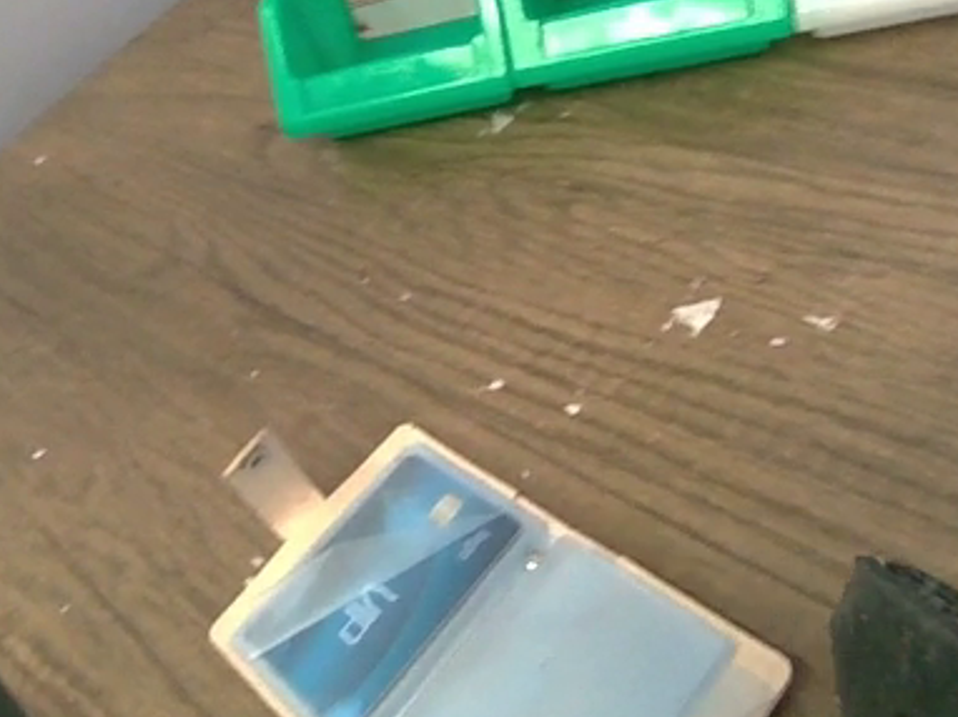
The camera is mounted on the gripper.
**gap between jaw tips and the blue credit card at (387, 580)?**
0.237m

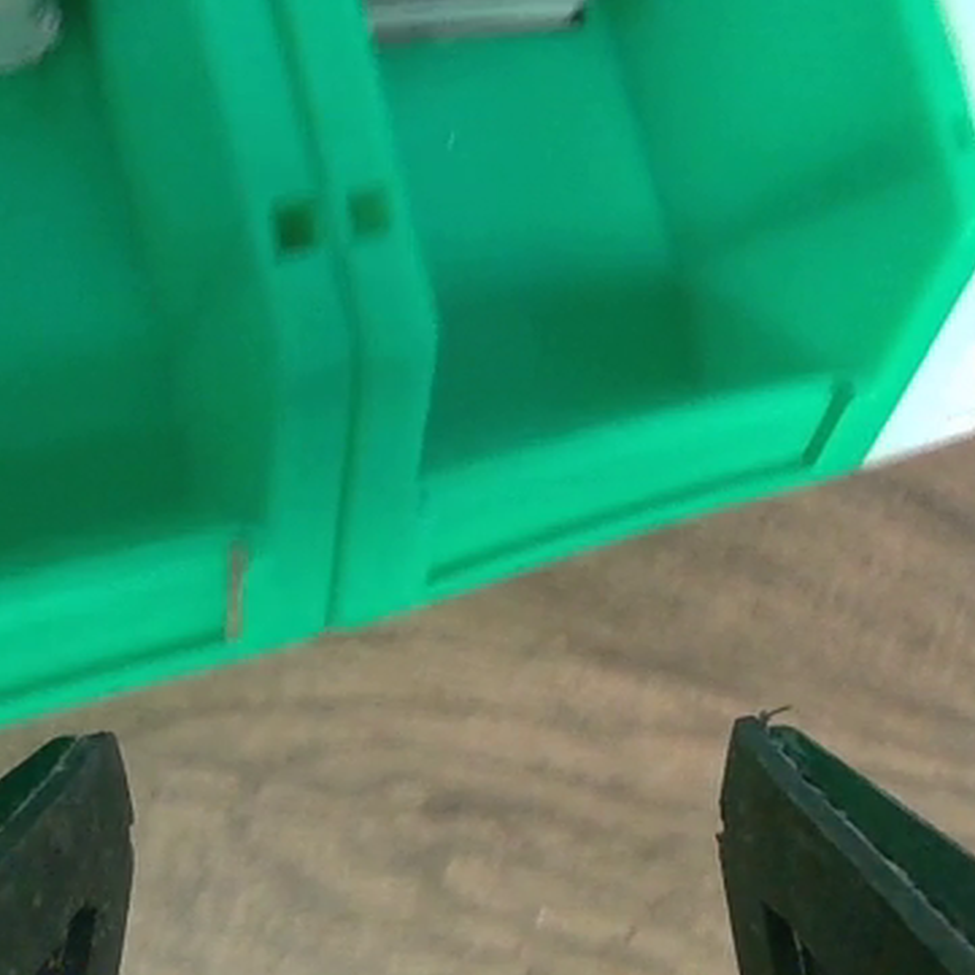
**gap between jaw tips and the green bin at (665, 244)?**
0.177m

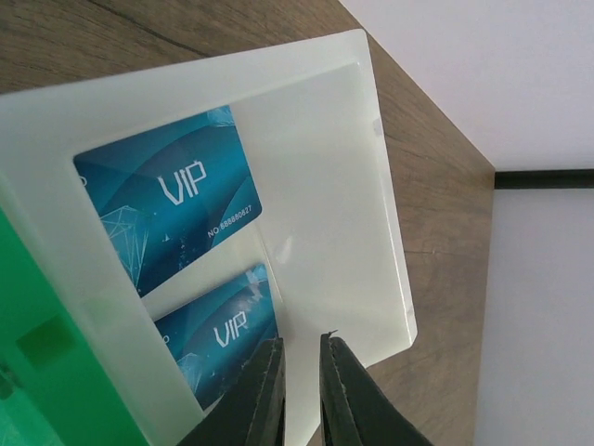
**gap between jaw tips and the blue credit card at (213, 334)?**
0.091m

